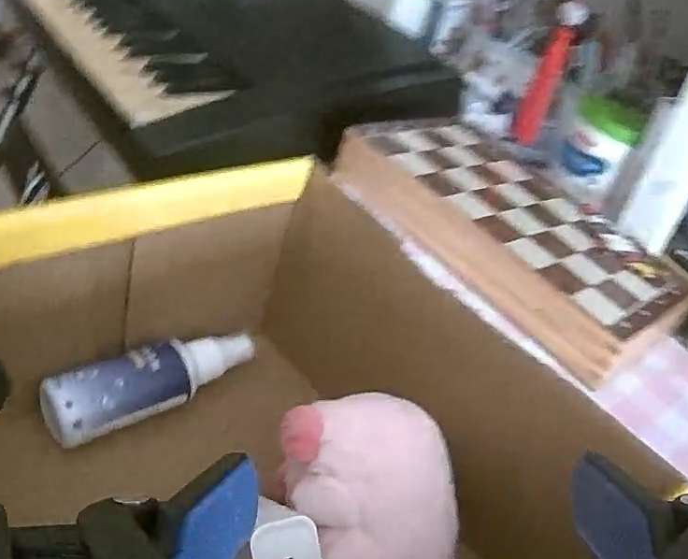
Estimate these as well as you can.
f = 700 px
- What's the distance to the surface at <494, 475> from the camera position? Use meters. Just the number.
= 0.287
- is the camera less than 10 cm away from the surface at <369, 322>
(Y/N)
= N.
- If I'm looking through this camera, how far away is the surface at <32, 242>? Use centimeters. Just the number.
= 25.8
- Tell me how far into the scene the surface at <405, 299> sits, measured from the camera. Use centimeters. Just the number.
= 31.1
